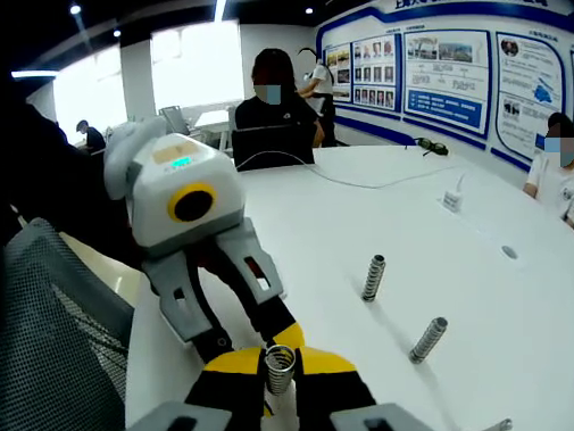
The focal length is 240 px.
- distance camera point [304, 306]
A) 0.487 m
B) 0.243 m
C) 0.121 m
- B) 0.243 m
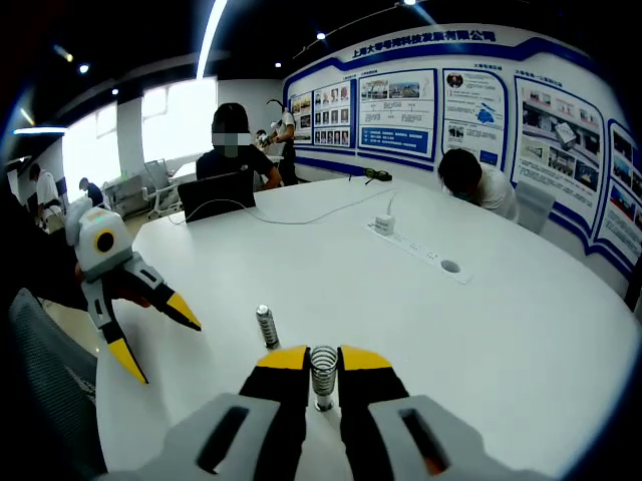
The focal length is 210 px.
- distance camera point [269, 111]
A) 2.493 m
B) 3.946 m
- B) 3.946 m
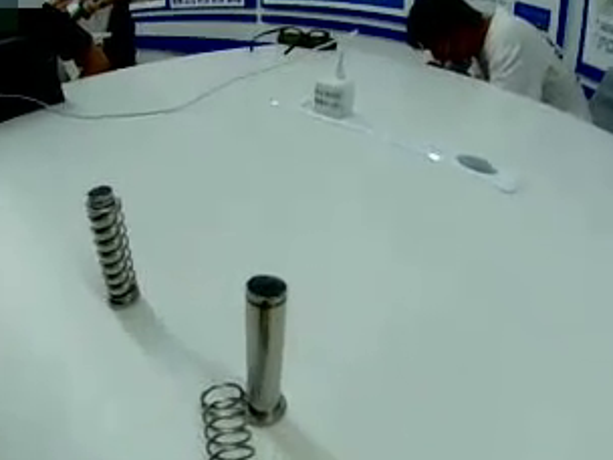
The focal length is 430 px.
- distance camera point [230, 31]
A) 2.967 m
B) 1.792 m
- A) 2.967 m
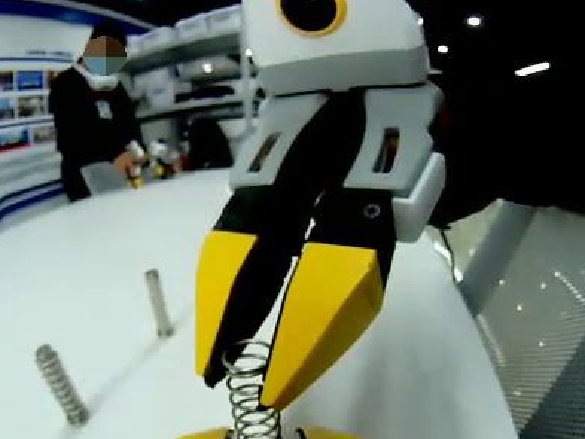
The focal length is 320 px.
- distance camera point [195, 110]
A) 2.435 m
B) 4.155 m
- A) 2.435 m
